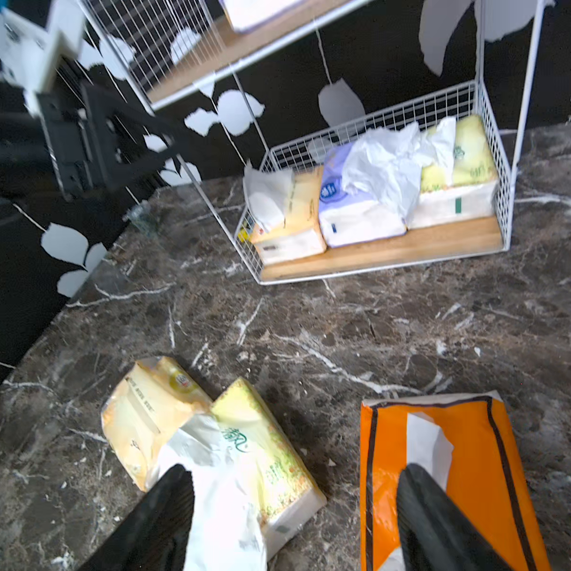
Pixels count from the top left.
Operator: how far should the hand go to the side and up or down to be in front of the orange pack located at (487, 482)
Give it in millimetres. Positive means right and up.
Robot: 108, -78
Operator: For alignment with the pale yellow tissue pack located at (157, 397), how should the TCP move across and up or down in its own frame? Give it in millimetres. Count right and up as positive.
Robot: -142, -154
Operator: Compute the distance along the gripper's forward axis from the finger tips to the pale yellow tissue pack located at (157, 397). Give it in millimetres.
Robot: 192
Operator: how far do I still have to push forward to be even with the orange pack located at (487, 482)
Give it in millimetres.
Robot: 53
